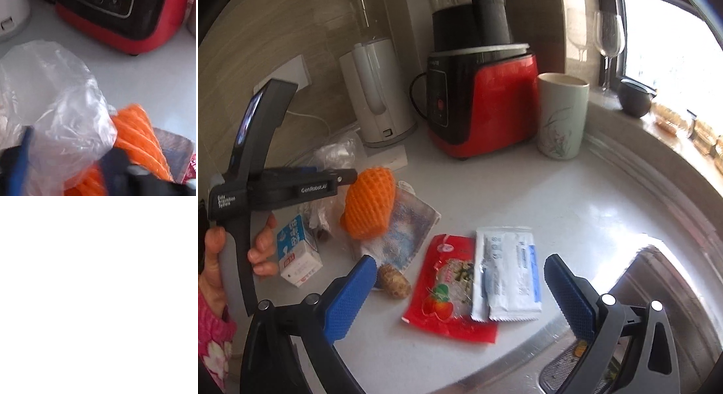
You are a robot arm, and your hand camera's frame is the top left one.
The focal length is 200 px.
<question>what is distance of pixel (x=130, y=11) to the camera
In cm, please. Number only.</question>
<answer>23.2</answer>
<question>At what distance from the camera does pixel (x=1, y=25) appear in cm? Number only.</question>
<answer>26.1</answer>
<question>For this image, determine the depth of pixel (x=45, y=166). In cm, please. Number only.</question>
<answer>10.1</answer>
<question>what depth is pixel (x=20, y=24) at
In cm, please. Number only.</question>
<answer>29.2</answer>
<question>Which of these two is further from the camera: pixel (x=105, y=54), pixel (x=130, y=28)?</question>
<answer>pixel (x=105, y=54)</answer>
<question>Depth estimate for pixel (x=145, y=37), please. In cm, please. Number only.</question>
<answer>25.2</answer>
